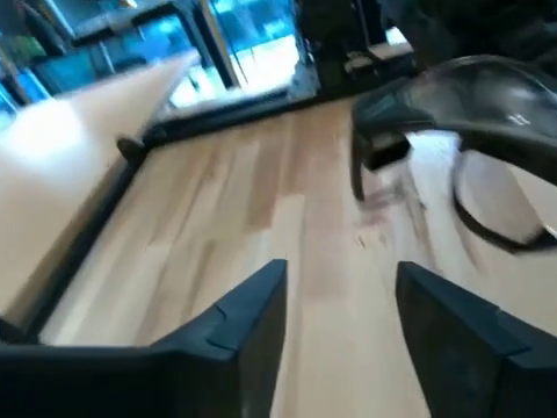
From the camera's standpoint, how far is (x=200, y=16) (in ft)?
7.062

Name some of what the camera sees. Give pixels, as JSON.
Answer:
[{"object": "glasses", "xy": [515, 151]}]

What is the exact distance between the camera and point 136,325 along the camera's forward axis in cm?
40.3

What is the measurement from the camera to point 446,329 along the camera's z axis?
0.071m

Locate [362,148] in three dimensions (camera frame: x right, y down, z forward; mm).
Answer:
(47, -34, 205)

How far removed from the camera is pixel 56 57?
2094 mm

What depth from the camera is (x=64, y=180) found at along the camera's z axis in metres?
0.792

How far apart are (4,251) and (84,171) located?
0.218 meters

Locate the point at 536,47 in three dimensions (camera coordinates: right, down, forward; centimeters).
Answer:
(13.7, -8.6, 19.1)

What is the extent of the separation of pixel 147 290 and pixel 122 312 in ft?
0.115

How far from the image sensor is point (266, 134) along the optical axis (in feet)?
2.061

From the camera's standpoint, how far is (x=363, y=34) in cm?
59.2

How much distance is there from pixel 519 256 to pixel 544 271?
2.2cm

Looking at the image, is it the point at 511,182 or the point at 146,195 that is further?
the point at 146,195

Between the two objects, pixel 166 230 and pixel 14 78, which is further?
pixel 14 78

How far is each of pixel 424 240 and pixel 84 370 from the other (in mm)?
354

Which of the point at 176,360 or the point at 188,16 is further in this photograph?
the point at 188,16

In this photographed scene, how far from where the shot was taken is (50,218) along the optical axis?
2.226ft
